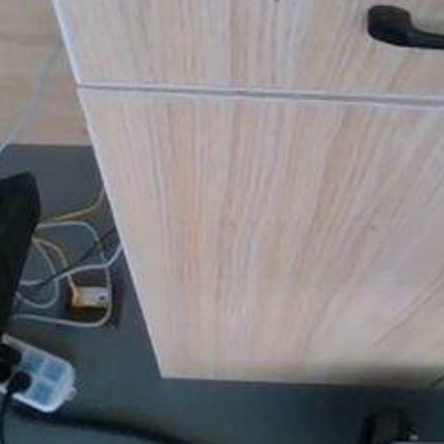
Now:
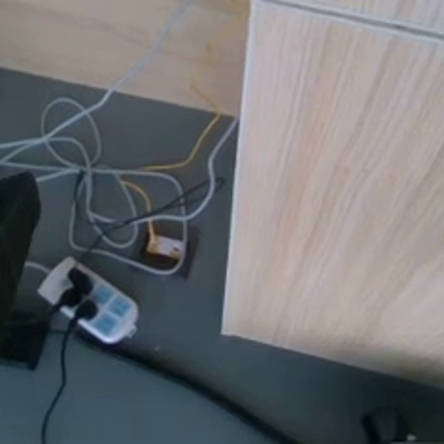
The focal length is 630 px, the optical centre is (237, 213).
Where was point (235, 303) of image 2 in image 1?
[165, 349]
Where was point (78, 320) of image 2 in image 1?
[12, 394]
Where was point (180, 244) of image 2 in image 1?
[105, 292]
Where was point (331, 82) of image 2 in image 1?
[188, 151]
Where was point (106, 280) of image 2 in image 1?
[34, 346]
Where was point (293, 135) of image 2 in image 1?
[167, 202]
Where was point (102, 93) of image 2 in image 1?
out of view
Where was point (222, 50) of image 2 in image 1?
hidden
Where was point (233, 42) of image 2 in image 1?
hidden
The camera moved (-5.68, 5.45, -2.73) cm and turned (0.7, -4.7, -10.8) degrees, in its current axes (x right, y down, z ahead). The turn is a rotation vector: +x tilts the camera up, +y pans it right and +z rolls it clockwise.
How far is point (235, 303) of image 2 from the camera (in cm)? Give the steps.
Match in image 1: (165, 349)
Lens distortion: small
With the camera's turn undone = (165, 349) rotated by (-0.7, 4.7, 10.8) degrees = (192, 345)
Disparity in x = 192 − 235 = -43 px
Pixels from centre = 192 − 237 = -45 px
Depth = (focal length × move right − pixels from centre × move ahead) / disparity = (630 × (-5.68) − (-45) × (-2.73)) / (-43) = (-3578.4 − 122.85) / (-43) = -3701.25 / (-43) = 86.1 cm
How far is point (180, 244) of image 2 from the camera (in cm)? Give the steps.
Match in image 1: (105, 292)
Lens distortion: small
With the camera's turn undone = (105, 292) rotated by (-0.7, 4.7, 10.8) degrees = (145, 278)
Disparity in x = 145 − 180 = -35 px
Pixels from centre = 145 − 237 = -92 px
Depth = (focal length × move right − pixels from centre × move ahead) / disparity = (630 × (-5.68) − (-92) × (-2.73)) / (-35) = (-3578.4 − 251.16) / (-35) = -3829.56 / (-35) = 109.4 cm
